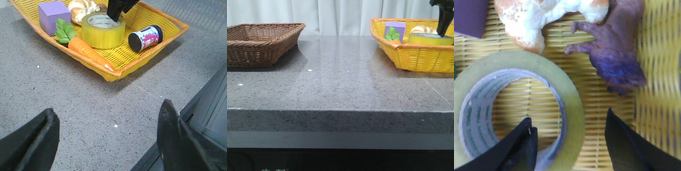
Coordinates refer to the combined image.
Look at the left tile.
<question>Depth of the tape @ (103, 30) from the viewer (m)?</question>
<answer>0.512 meters.</answer>
<question>Tell me which of the point at (173, 121) and the point at (95, 79) is more distant from the lens.</question>
<answer>The point at (95, 79).</answer>
<question>the point at (48, 161) further than 0.2 meters from cam</question>
<answer>Nope.</answer>
<question>How much distance lies between the point at (148, 95) and the tape @ (103, 30), point to point (m)?</question>
<answer>0.187 meters.</answer>
